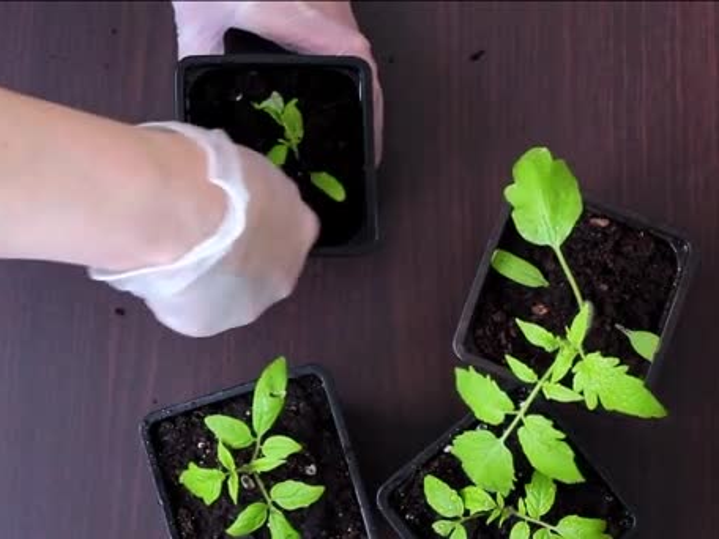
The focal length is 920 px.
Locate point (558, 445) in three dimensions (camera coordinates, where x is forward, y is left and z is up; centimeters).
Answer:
(52, -11, -10)

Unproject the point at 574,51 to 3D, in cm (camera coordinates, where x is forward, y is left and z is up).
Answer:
(68, -16, 16)

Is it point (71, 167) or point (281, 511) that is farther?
point (281, 511)

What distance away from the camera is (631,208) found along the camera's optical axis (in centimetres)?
67

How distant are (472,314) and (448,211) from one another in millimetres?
102

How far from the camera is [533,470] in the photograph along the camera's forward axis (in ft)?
1.91

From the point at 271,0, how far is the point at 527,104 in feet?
0.66

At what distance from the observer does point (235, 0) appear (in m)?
0.67

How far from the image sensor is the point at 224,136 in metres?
0.54

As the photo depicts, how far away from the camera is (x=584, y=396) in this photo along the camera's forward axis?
0.53 m

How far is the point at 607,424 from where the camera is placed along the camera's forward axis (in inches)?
25.2

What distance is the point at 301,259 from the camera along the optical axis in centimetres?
60

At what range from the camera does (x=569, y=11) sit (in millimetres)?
687

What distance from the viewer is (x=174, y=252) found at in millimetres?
484

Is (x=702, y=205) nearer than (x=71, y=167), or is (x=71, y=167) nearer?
(x=71, y=167)

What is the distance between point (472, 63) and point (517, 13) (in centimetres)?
5

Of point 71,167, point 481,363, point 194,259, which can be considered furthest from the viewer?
point 481,363

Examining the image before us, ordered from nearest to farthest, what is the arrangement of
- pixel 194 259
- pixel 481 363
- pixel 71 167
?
pixel 71 167, pixel 194 259, pixel 481 363

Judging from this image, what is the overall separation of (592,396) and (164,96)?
14.6 inches

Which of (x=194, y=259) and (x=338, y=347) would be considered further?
(x=338, y=347)

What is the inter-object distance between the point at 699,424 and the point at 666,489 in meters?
0.05

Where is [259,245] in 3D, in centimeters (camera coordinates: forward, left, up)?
(54, 6, 1)

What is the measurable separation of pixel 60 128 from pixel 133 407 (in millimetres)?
288
